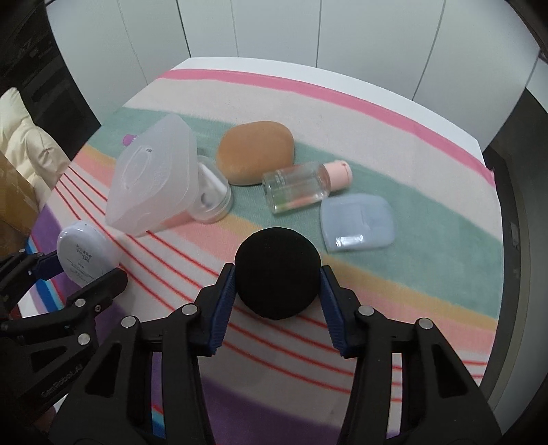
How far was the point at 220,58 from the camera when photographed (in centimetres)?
28.7

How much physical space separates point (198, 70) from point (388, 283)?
1.237ft

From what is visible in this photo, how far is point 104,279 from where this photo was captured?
9.8 cm

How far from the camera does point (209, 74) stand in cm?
25.4

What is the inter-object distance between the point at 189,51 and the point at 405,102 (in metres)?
1.449

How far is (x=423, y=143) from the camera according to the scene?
18.0 centimetres

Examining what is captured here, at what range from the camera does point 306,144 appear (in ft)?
0.582

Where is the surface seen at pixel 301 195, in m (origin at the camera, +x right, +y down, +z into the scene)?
(0.018, -0.013, 0.141)

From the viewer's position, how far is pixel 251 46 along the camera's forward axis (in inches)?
33.22

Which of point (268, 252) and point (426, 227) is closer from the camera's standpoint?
point (268, 252)

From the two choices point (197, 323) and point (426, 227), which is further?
point (426, 227)

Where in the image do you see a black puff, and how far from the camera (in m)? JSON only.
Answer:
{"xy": [277, 271], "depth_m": 0.112}

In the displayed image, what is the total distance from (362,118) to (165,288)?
0.785 ft

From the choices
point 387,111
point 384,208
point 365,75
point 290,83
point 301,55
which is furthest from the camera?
point 301,55

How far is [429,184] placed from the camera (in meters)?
0.156

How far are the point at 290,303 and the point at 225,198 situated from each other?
8.2 cm

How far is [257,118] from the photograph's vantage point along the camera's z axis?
195mm

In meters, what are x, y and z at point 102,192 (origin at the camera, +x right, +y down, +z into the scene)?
(-0.179, -0.024, 0.164)
